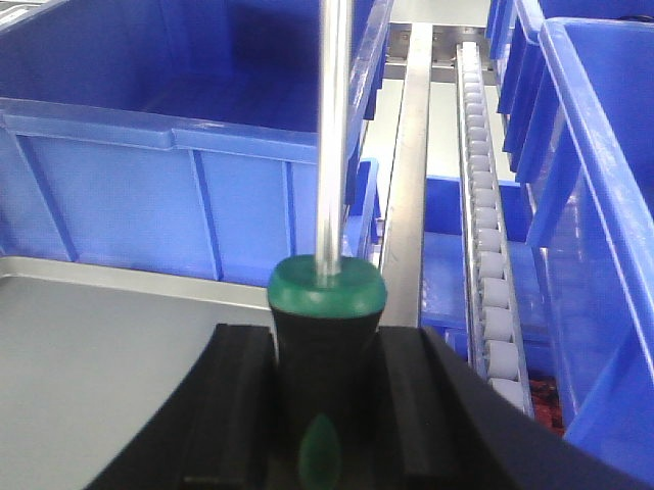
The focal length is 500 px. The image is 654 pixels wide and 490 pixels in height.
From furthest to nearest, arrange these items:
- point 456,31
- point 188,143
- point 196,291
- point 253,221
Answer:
point 456,31 → point 196,291 → point 253,221 → point 188,143

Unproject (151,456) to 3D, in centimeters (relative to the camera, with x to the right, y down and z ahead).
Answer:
(-2.5, 3.2, 7.2)

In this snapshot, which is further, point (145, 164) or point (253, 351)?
point (145, 164)

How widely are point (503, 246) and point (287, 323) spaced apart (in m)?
0.454

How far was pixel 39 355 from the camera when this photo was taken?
391mm

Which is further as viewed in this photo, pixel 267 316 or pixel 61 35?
pixel 61 35

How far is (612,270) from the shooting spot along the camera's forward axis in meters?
0.298

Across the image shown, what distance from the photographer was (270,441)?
3.92 inches

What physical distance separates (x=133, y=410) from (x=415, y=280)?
0.240m

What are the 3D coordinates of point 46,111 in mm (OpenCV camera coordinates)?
(-202, -84, 363)

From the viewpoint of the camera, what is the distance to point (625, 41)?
1.522 feet

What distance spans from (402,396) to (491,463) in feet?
0.075

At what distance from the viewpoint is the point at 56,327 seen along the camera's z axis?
0.413 meters

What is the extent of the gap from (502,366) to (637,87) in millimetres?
305

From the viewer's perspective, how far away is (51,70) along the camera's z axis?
51.4cm

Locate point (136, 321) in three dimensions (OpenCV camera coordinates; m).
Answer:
(-0.157, 0.076, 0.417)

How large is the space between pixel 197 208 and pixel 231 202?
0.030 m

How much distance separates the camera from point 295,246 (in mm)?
401

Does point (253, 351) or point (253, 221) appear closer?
point (253, 351)

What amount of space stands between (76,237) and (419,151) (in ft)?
1.219

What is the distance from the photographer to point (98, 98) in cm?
59.7

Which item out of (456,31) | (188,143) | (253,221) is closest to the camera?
(188,143)

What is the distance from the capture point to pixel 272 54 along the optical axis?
2.536 ft
